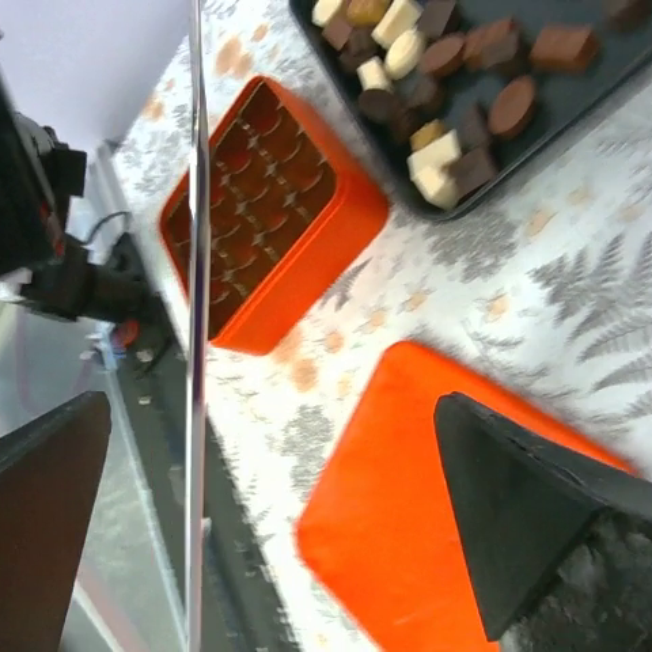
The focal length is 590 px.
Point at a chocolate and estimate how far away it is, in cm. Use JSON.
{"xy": [516, 102], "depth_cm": 37.4}
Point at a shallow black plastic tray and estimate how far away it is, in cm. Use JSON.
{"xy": [572, 94], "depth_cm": 36.5}
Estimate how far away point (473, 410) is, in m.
0.127
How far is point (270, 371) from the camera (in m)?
0.515
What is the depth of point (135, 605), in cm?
58.5
